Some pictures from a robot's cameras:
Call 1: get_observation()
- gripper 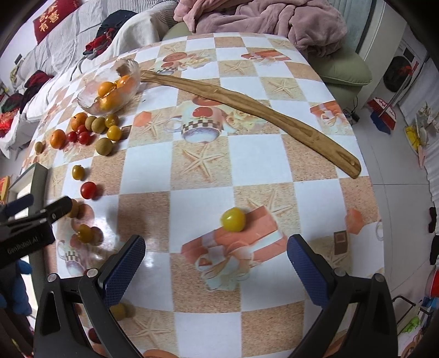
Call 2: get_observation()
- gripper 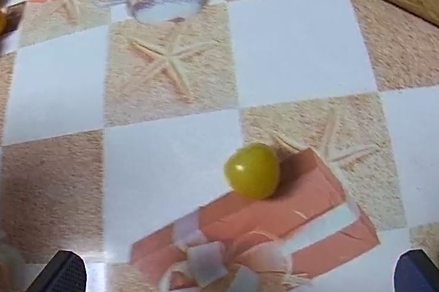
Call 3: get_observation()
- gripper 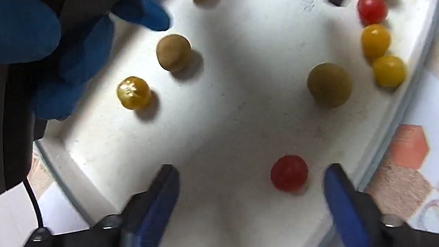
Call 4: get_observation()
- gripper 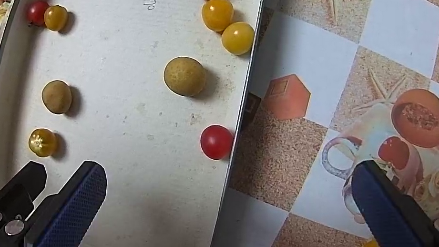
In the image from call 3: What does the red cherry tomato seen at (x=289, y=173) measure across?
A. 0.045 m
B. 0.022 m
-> B
